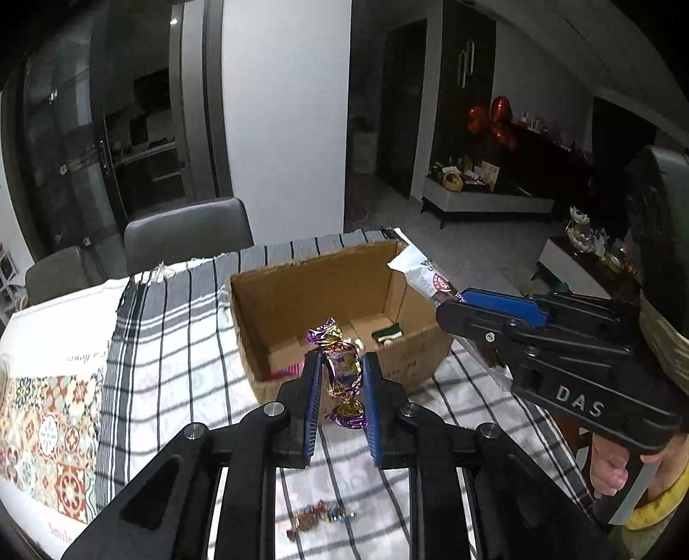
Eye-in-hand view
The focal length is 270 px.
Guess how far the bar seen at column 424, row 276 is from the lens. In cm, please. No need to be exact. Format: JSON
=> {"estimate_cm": 15}
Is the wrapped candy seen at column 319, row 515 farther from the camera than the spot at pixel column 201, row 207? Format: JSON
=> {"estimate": false}
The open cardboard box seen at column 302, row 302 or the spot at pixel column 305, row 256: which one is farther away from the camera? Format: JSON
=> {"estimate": "spot at pixel column 305, row 256"}
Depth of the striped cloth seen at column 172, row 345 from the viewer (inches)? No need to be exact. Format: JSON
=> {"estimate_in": 15}
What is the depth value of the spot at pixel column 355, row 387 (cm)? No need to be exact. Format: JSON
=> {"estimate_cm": 12}
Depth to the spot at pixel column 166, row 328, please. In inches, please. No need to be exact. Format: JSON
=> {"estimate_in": 16}
